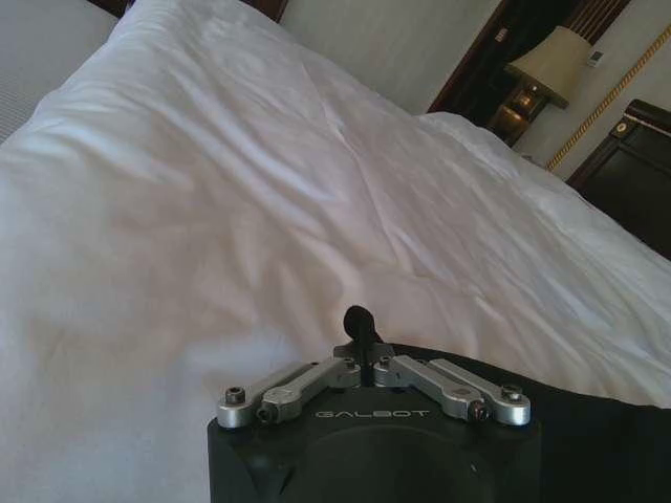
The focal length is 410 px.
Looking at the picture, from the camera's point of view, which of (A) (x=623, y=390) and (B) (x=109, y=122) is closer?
(B) (x=109, y=122)

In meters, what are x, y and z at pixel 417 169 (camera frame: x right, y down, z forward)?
(0.145, -0.161, 0.753)

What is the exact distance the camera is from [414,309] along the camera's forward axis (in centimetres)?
30.6

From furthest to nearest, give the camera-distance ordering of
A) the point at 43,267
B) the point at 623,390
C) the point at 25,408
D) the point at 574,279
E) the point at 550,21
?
the point at 550,21 → the point at 574,279 → the point at 623,390 → the point at 43,267 → the point at 25,408

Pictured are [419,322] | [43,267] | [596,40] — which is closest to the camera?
[43,267]

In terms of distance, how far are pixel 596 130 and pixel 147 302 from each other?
2685 millimetres

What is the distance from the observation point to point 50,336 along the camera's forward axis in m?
0.153

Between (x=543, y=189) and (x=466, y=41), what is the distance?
275.3 cm

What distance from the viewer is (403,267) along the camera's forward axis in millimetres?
384

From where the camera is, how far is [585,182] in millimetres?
2200

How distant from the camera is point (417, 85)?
3.580 meters

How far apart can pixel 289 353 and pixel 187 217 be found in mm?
110

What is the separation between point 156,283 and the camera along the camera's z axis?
0.670 feet

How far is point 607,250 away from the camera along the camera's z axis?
3.292 ft

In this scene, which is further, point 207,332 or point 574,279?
point 574,279

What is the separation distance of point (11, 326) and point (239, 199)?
0.190 metres

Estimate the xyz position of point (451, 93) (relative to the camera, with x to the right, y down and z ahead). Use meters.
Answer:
(0.980, -1.416, 3.558)

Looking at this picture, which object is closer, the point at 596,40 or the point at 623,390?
the point at 623,390

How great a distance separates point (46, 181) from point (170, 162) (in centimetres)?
8.8

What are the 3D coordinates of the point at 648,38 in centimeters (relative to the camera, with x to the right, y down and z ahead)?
(164.4, -116.4, 218.0)

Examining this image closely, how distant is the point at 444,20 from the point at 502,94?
2.628ft

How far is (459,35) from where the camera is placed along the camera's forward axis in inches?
133.89

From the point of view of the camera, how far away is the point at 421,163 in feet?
2.709
